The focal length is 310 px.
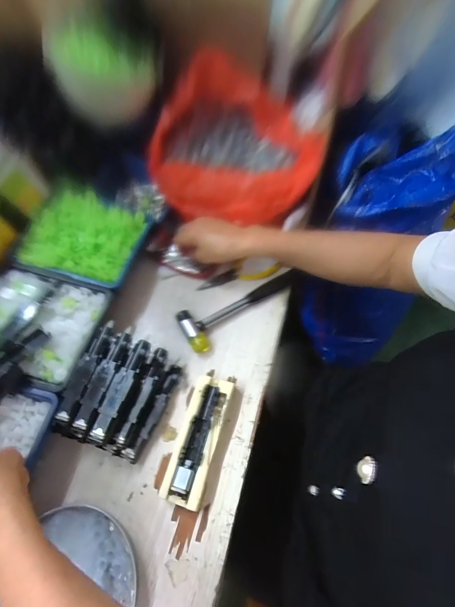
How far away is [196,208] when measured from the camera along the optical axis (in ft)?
1.571

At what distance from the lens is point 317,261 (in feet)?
1.334

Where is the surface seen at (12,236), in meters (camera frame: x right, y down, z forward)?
(-0.306, -0.095, 0.439)

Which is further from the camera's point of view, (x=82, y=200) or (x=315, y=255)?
(x=82, y=200)

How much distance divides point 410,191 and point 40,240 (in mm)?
551

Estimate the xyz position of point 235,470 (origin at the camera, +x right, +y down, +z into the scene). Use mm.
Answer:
(10, 193, 358)

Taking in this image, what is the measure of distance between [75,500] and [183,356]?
0.658 feet

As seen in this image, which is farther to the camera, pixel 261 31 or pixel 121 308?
pixel 261 31

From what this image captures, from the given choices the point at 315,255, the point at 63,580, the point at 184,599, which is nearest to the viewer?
the point at 63,580

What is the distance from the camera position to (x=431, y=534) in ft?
0.974

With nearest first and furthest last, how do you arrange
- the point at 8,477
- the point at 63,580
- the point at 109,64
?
the point at 63,580
the point at 8,477
the point at 109,64

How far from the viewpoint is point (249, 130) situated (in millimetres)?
534

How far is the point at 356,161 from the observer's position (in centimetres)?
49.7

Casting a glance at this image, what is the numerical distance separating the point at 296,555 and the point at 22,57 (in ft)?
2.553

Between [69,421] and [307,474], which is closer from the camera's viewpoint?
[69,421]

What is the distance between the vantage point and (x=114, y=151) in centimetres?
55.5

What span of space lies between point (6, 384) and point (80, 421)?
0.099 meters

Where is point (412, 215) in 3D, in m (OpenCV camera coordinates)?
(0.284, -0.135, 0.474)

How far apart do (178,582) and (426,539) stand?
0.807 ft

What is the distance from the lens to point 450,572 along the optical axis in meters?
0.277

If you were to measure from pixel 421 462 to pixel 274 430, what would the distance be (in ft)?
0.698

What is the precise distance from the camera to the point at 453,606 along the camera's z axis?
0.266 meters

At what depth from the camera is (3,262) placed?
0.435 meters
